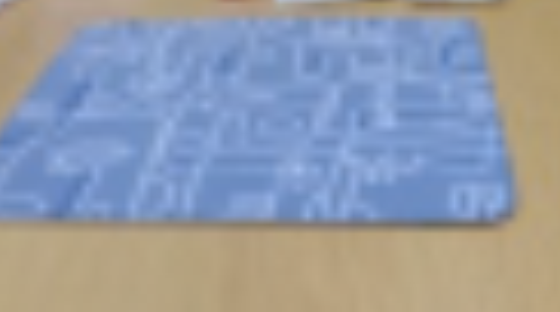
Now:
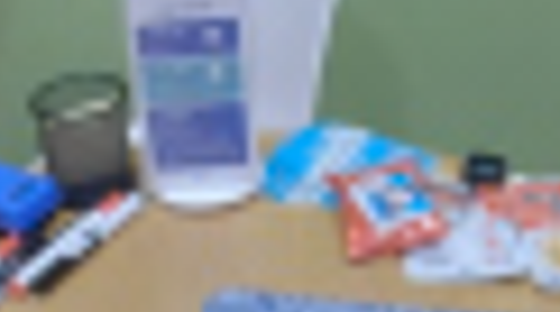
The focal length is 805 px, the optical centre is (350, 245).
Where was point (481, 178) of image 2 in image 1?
out of view
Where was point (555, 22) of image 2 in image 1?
out of view
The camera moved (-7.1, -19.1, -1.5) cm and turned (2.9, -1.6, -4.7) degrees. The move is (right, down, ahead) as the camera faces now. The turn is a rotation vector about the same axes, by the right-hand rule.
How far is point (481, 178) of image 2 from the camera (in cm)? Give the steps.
Same point in image 1: out of view, so can't triangulate
Depth ≈ 74.2 cm
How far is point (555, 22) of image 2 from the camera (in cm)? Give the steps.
Same point in image 1: out of view, so can't triangulate
Depth ≈ 143.8 cm
